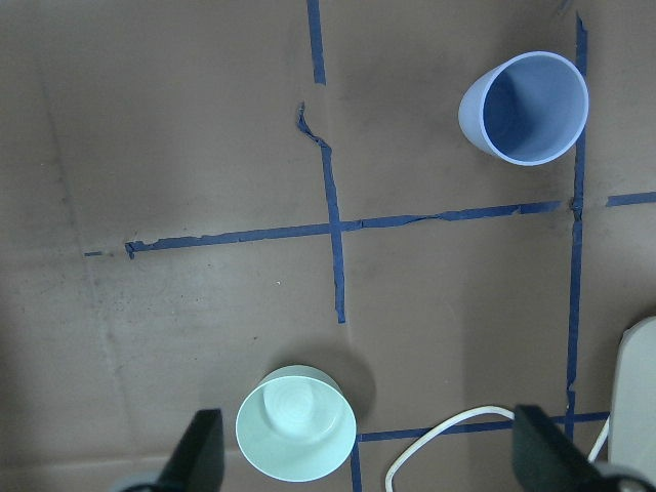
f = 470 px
Tell me the distance from the camera to the spot at (386, 409). I need it in inches.
=> 20.2
Estimate the depth separation of the spot at (456, 425) relative to the spot at (93, 163). I need it in inches.
=> 2.8
Based on this photo, what's the distance between the spot at (93, 163) and the spot at (386, 409)? I need it in inches.
=> 15.3
How far does the spot at (555, 353) sit from the spot at (462, 34)? I need it in inches.
=> 13.1
Can you measure the spot at (281, 261) to the spot at (456, 425)? I need it in inches.
=> 10.4
Is it the spot at (482, 416) or the spot at (462, 34) that's farther from the camera?
=> spot at (482, 416)
Could you estimate how far the spot at (555, 353) is from the camera? I need it in inches.
=> 19.6
From the camera, how far is the spot at (281, 261)? I need it in inches.
=> 18.6
